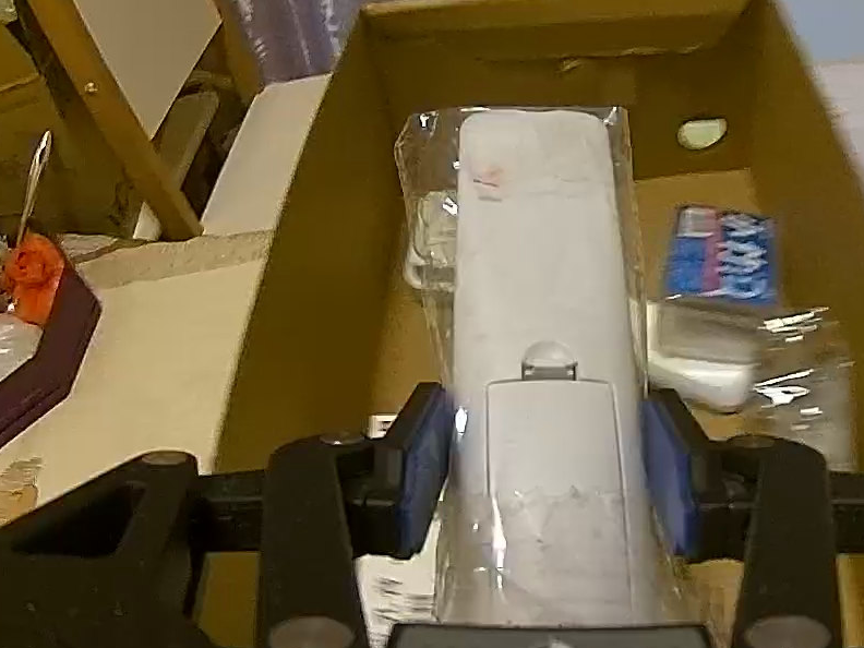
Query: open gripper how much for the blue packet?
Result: approx. 5 cm
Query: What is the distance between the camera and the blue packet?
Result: approx. 37 cm
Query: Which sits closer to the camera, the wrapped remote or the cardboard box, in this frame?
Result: the wrapped remote
